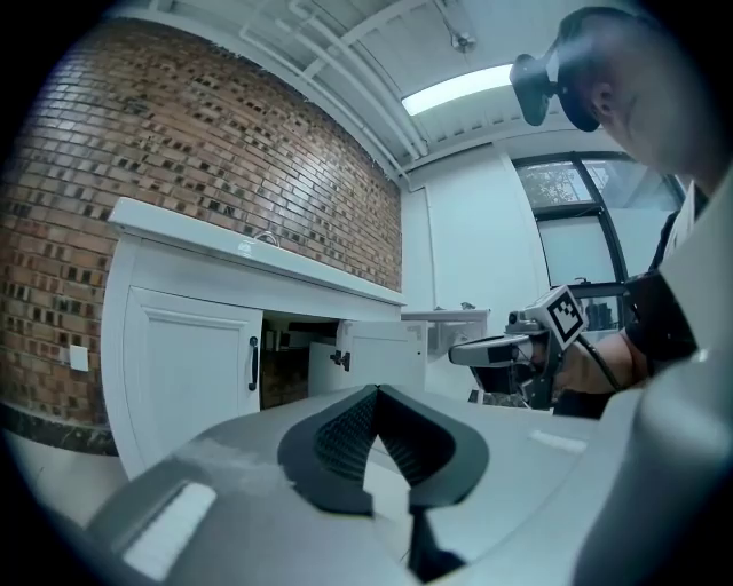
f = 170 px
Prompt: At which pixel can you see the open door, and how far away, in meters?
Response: (384, 350), 0.46m

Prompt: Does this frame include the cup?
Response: No.

